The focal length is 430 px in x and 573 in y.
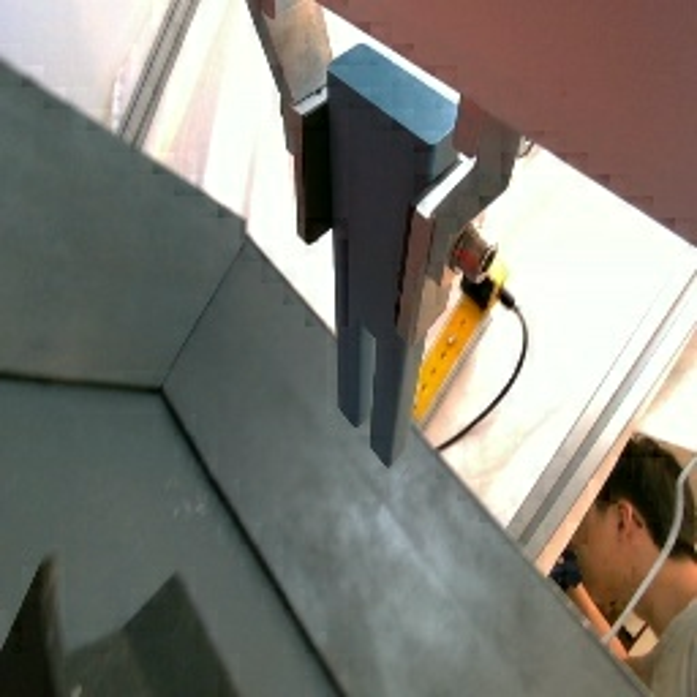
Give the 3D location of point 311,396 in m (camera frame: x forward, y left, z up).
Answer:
(0.501, 0.033, -0.039)

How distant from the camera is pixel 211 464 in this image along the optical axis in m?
0.451

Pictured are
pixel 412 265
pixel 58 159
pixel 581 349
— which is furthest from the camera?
pixel 581 349

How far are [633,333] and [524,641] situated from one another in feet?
0.953

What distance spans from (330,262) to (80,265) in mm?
362

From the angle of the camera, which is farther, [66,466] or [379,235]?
[66,466]

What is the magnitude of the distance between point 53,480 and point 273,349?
0.850 ft

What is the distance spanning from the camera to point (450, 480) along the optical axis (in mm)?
465

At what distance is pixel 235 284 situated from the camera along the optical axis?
1.908 feet

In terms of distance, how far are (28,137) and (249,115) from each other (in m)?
0.477

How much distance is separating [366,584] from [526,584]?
6.26 inches

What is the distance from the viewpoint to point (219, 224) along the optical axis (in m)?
0.585

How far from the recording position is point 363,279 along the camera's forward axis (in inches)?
6.29

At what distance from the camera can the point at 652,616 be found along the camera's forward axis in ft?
2.666

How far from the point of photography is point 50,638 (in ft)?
0.624

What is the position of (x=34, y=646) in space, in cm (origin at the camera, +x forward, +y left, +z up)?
(19.3, 14.0, -10.1)

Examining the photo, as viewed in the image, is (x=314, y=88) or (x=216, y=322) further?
(x=216, y=322)

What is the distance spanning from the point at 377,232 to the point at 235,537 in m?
0.343

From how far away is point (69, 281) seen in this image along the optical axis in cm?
40.6

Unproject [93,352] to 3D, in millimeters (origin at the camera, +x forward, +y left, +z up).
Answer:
(425, 247, -1)

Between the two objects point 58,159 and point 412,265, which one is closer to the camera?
point 412,265

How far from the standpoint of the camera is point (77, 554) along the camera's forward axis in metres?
0.299

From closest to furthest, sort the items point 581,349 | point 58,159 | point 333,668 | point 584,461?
1. point 333,668
2. point 58,159
3. point 584,461
4. point 581,349
